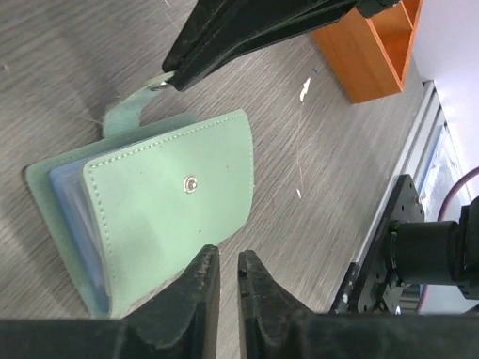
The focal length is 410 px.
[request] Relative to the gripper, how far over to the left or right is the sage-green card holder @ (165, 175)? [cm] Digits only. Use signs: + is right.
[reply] -2.7
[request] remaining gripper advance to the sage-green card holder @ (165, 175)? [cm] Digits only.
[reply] 4.1
